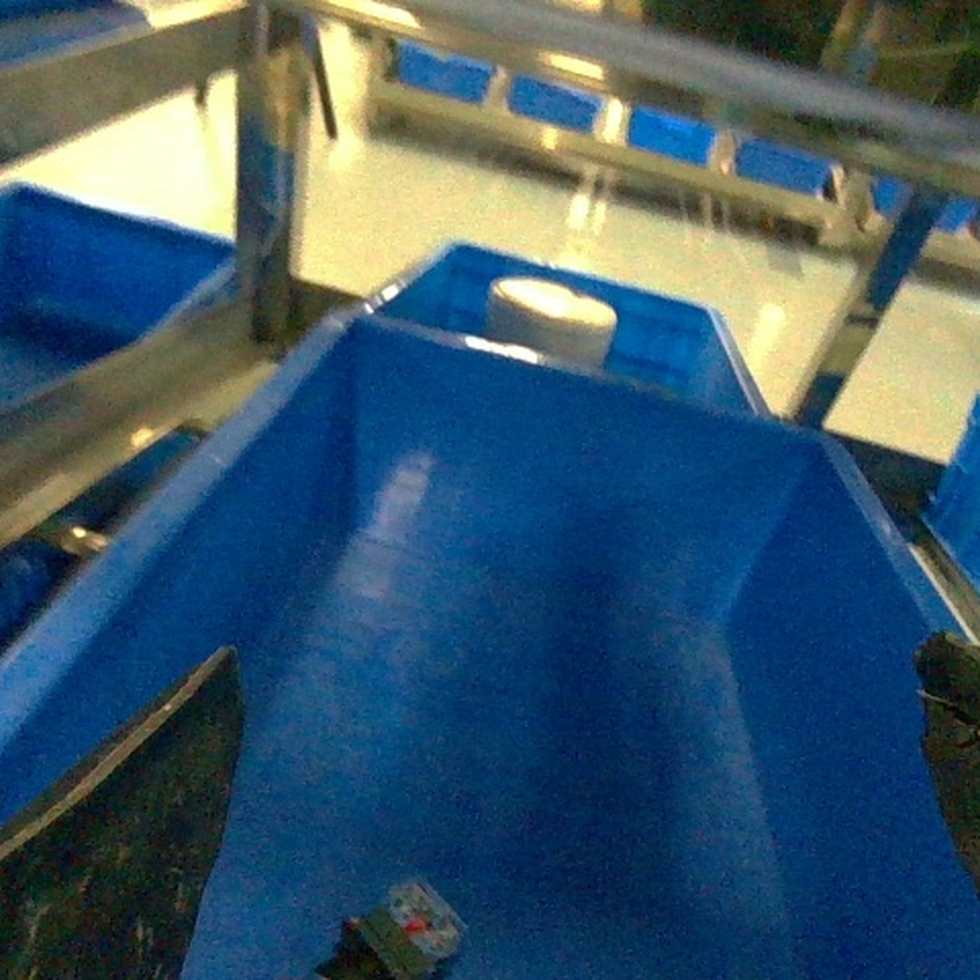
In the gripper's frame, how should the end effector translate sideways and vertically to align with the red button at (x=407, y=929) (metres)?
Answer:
Left 0.046 m, then down 0.249 m
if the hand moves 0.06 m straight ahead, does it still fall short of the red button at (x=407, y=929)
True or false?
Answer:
True
